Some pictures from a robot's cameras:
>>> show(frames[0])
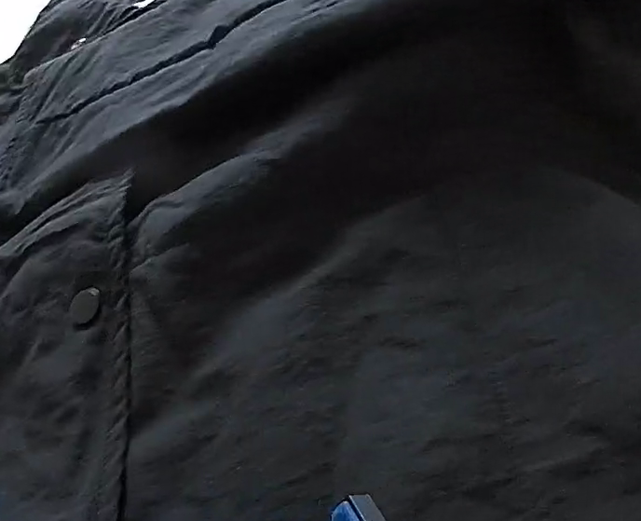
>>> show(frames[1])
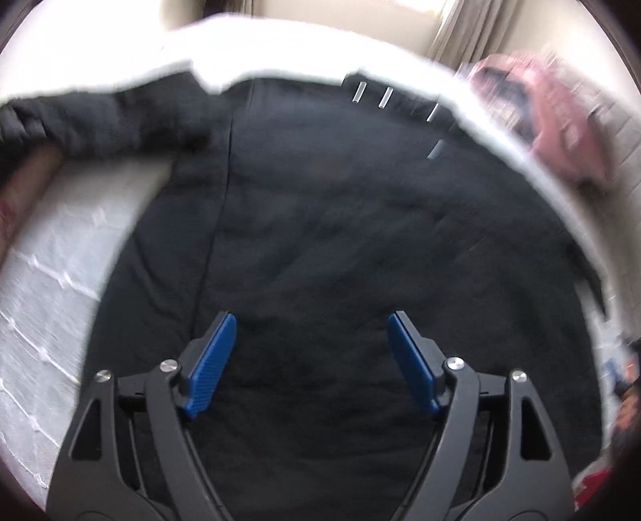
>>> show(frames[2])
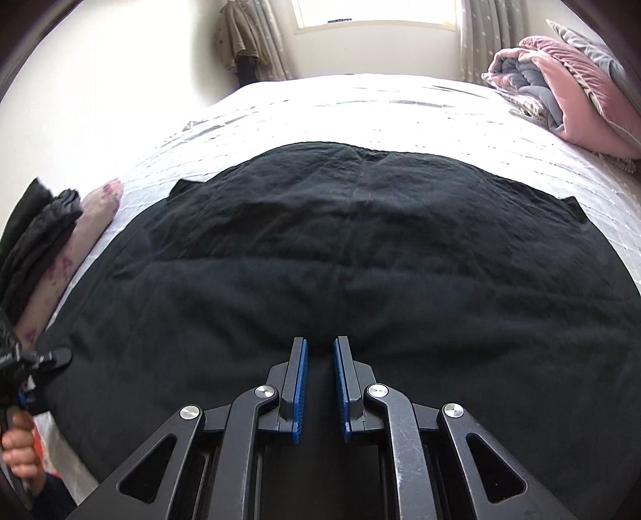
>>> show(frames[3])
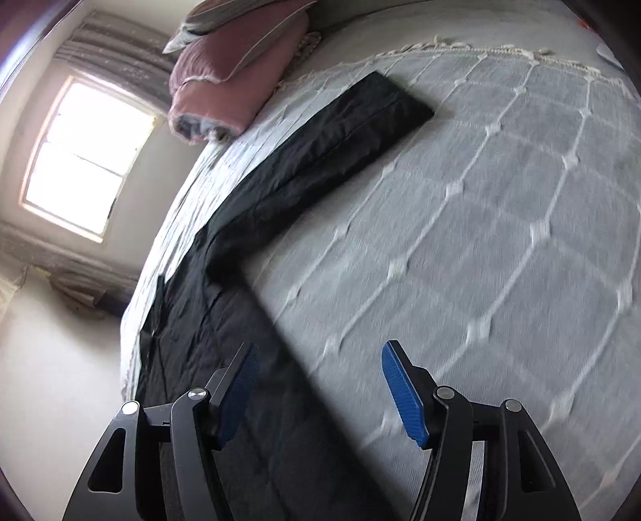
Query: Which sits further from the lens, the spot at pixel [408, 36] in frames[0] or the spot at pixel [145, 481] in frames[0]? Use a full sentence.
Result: Of the spot at pixel [145, 481] in frames[0] and the spot at pixel [408, 36] in frames[0], the more remote from the camera is the spot at pixel [408, 36] in frames[0].
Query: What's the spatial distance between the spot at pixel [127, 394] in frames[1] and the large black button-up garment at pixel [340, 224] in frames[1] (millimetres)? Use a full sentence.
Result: The direct distance between the spot at pixel [127, 394] in frames[1] and the large black button-up garment at pixel [340, 224] in frames[1] works out to 158mm.
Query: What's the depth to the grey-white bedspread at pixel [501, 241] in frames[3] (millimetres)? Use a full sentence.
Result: Looking through the camera, the grey-white bedspread at pixel [501, 241] in frames[3] is about 121mm away.
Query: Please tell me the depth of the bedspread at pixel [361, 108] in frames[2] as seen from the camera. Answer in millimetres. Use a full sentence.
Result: As far as I can tell, the bedspread at pixel [361, 108] in frames[2] is 476mm from the camera.
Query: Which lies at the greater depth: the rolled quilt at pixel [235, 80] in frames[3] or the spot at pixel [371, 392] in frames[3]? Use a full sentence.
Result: Of the rolled quilt at pixel [235, 80] in frames[3] and the spot at pixel [371, 392] in frames[3], the one sitting further away is the rolled quilt at pixel [235, 80] in frames[3].
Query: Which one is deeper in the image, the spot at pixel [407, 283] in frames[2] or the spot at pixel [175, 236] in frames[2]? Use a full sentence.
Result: Looking at the spot at pixel [175, 236] in frames[2] and the spot at pixel [407, 283] in frames[2], the one further back is the spot at pixel [175, 236] in frames[2].
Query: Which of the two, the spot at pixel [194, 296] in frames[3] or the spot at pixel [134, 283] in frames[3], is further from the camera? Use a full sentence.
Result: Given the spot at pixel [194, 296] in frames[3] and the spot at pixel [134, 283] in frames[3], the farther one from the lens is the spot at pixel [134, 283] in frames[3].
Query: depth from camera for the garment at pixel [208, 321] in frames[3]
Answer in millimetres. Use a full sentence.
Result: Measured from the camera, the garment at pixel [208, 321] in frames[3] is 294mm away.
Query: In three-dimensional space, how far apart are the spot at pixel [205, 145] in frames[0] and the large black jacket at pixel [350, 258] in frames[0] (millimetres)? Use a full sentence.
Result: The vector from the spot at pixel [205, 145] in frames[0] to the large black jacket at pixel [350, 258] in frames[0] has a length of 90mm.
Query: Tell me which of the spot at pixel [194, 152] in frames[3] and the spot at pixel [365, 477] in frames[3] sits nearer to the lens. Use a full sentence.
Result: Comparing the spot at pixel [194, 152] in frames[3] and the spot at pixel [365, 477] in frames[3], the smaller distance from the camera belongs to the spot at pixel [365, 477] in frames[3].
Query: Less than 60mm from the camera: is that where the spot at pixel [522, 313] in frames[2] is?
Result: no
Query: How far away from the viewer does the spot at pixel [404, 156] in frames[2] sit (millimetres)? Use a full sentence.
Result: The distance from the camera to the spot at pixel [404, 156] in frames[2] is 213mm.
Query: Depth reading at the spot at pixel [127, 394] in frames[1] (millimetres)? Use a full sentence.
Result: Looking through the camera, the spot at pixel [127, 394] in frames[1] is about 56mm away.
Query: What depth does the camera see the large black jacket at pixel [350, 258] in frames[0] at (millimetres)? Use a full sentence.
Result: The distance between the lens and the large black jacket at pixel [350, 258] in frames[0] is 190mm.
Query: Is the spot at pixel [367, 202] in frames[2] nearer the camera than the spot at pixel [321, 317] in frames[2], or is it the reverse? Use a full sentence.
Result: Checking the spot at pixel [367, 202] in frames[2] against the spot at pixel [321, 317] in frames[2], the one with less depth is the spot at pixel [321, 317] in frames[2].
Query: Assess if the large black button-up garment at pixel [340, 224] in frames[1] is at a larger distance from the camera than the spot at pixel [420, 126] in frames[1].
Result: no
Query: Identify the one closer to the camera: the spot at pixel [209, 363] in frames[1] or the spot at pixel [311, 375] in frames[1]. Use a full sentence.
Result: Out of the spot at pixel [209, 363] in frames[1] and the spot at pixel [311, 375] in frames[1], closest to the camera is the spot at pixel [209, 363] in frames[1].
